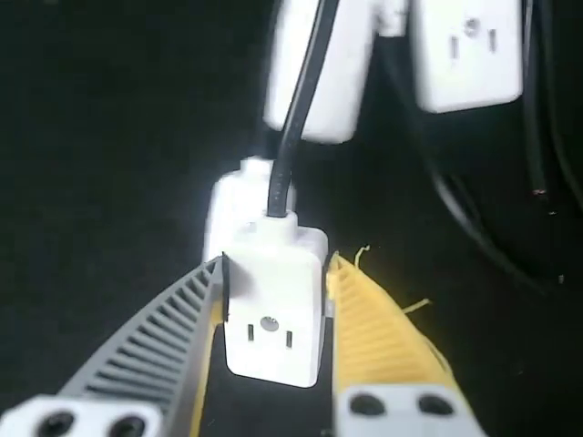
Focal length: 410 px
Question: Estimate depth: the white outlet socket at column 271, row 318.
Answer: Depth: 5.2in.

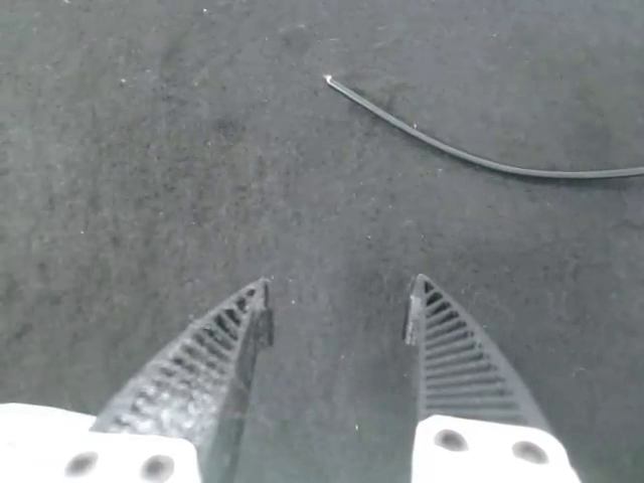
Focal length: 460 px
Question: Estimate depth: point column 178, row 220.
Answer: Depth: 7.1in.

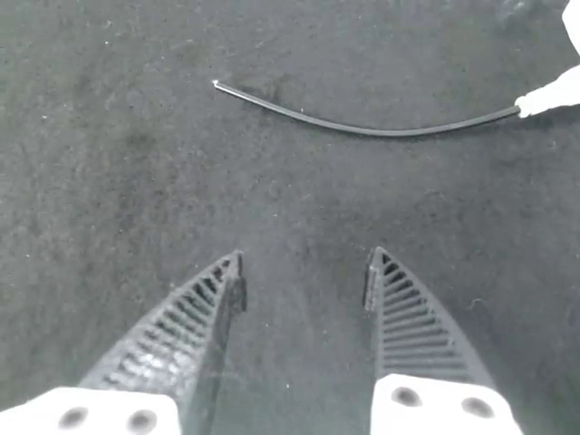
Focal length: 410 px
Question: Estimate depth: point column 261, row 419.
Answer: Depth: 6.1in.

